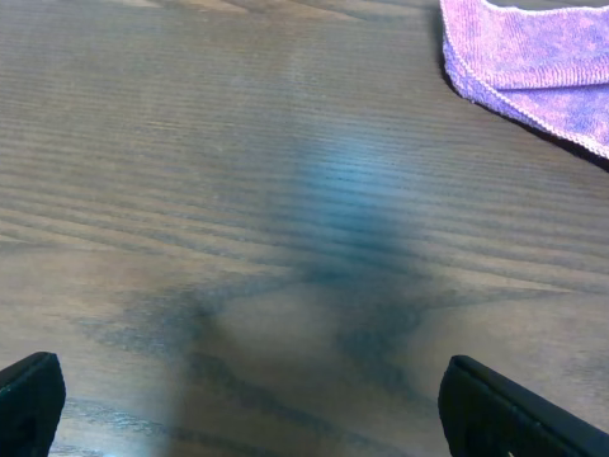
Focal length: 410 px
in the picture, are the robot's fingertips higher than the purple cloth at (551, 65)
No.

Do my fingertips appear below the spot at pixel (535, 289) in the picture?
Yes.

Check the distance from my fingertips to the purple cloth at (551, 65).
Roughly 10.4in.

